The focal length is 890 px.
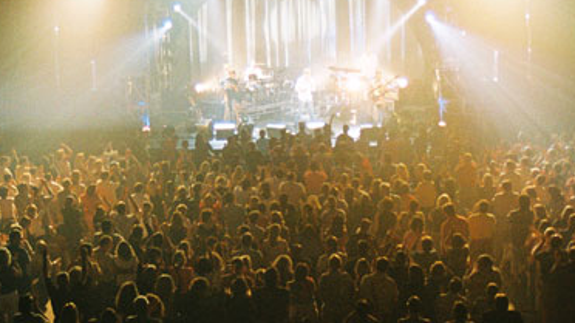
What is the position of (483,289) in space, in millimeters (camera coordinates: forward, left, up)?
(9094, -2002, -1316)

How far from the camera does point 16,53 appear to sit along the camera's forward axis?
77.1 feet

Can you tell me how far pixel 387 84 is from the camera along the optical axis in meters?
32.2

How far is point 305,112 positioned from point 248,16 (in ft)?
22.9

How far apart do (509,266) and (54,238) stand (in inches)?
244

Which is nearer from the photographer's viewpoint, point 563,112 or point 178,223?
point 178,223

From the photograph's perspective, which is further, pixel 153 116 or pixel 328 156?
pixel 153 116

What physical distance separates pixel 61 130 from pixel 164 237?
1517cm

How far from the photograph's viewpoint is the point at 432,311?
9.04 m

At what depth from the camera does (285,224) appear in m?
11.5

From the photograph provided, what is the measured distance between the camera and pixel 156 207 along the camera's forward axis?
1334 centimetres

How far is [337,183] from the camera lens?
1432 centimetres

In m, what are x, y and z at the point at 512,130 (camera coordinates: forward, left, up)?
(26.17, -6.59, 0.90)

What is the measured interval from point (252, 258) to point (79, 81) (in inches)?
696

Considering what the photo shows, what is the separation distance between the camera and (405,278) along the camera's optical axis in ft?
30.2

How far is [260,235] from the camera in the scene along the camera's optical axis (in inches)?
422

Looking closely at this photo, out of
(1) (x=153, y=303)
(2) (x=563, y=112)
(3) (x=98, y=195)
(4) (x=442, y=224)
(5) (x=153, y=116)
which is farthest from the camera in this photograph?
(5) (x=153, y=116)

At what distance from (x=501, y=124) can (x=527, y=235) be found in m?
15.6

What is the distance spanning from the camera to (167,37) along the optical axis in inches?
1283

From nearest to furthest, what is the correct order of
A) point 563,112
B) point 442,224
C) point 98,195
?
point 442,224, point 98,195, point 563,112

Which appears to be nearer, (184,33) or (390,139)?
(390,139)

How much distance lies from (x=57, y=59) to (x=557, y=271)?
19.3m

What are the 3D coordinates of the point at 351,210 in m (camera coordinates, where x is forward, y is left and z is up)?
(12.19, -0.88, -0.68)
